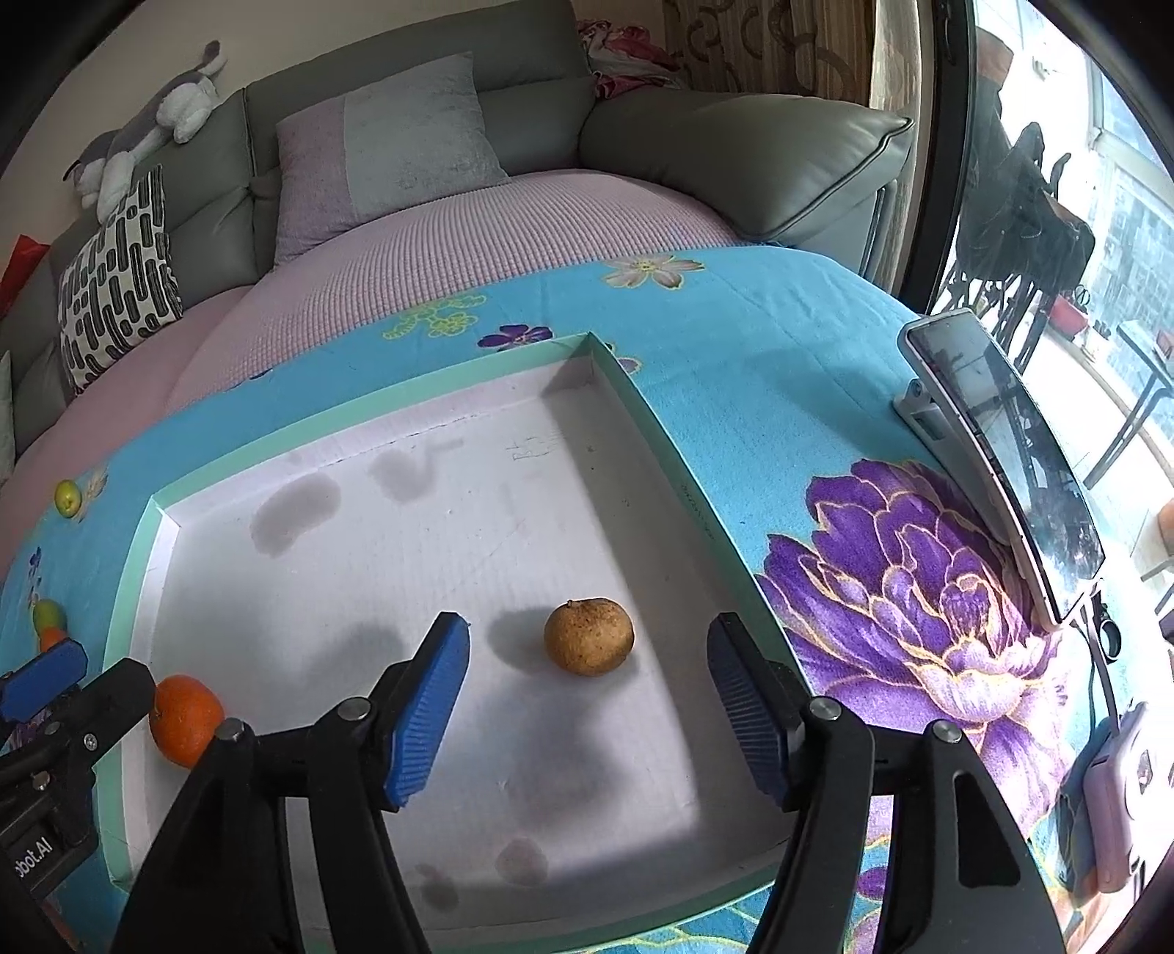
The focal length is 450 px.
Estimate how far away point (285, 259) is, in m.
0.533
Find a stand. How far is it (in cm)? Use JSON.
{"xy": [937, 423], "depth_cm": 19.2}
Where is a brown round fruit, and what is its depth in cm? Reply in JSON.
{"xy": [589, 635], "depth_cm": 12.8}
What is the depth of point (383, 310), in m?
0.357
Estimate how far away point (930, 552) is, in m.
0.148
